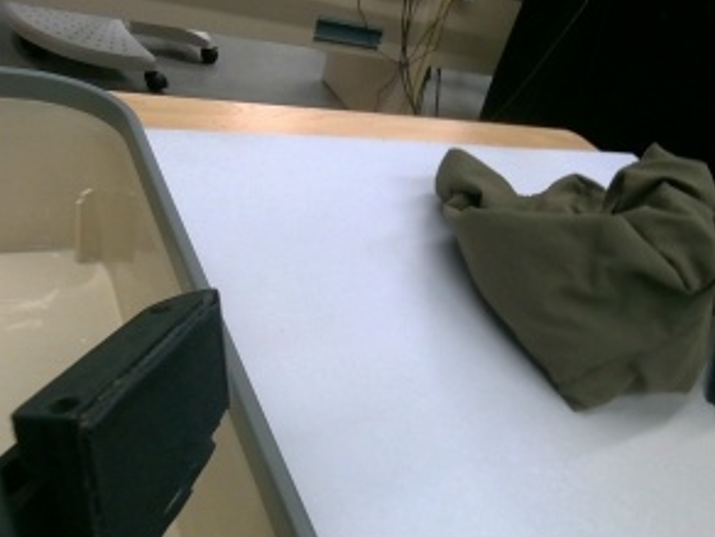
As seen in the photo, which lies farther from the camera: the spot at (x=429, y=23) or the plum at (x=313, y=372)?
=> I can't find the plum in this picture.
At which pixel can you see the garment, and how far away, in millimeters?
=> (x=613, y=270), 263 millimeters
